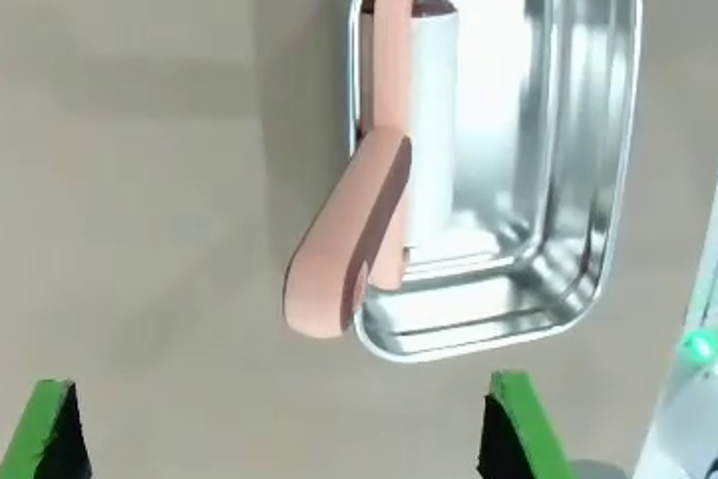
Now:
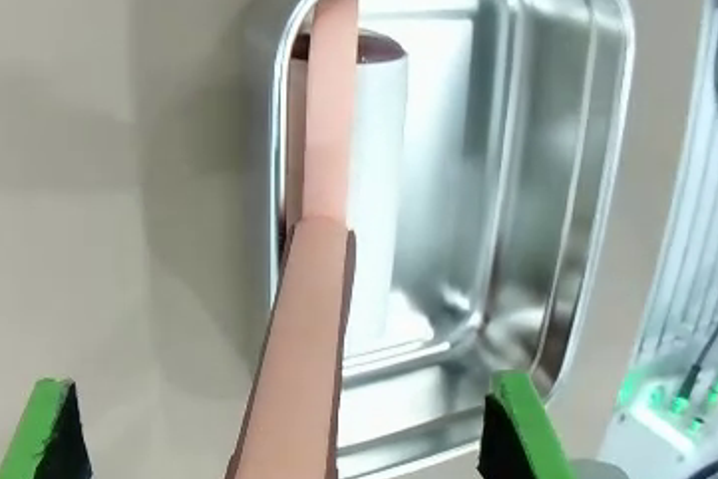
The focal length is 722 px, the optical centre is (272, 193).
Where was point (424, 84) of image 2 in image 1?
[484, 37]
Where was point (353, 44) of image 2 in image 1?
[408, 2]
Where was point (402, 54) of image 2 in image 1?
[453, 11]
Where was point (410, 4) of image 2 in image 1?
out of view
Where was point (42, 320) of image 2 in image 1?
[180, 217]
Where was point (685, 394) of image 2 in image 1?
out of view
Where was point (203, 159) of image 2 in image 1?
[308, 94]
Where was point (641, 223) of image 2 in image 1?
[690, 169]
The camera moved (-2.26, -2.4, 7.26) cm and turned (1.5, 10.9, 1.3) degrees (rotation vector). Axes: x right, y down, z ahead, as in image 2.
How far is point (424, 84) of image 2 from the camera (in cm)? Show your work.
In image 1: (484, 37)
Lens distortion: too large to triangulate
Estimated depth ≈ 26.3 cm
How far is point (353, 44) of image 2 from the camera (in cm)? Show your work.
In image 1: (408, 2)
Lens distortion: too large to triangulate
Estimated depth ≈ 18.5 cm
